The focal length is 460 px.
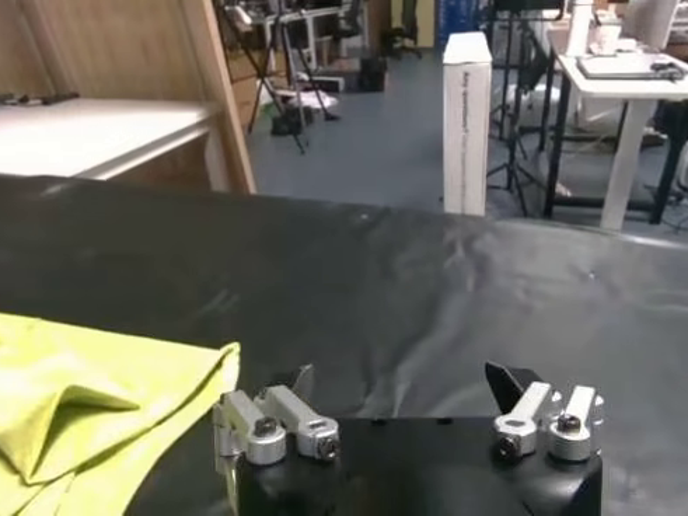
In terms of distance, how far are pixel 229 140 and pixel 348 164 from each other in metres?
1.871

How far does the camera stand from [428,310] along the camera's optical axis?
0.442m

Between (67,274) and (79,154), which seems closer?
(67,274)

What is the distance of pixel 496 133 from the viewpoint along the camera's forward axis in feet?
11.799

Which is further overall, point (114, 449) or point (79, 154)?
point (79, 154)

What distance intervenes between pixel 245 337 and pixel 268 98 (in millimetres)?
4500

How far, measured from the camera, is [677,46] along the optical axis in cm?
217.1

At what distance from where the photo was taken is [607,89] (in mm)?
1129

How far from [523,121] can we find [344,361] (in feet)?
11.855

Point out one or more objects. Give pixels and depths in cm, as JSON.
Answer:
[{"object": "T-shirt", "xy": [56, 408], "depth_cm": 35.0}]

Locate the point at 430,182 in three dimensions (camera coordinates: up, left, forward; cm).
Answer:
(45.5, -53.2, 278.0)

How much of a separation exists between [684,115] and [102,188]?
7.195ft

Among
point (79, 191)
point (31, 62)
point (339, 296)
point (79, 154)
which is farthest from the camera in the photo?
point (31, 62)

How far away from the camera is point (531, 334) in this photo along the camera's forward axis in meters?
0.398

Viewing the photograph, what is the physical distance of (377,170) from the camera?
3.030 m

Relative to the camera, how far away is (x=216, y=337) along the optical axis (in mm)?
439

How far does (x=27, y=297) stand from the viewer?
0.527 metres

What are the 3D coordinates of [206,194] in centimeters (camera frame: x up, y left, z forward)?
(9.9, 21.1, 73.4)
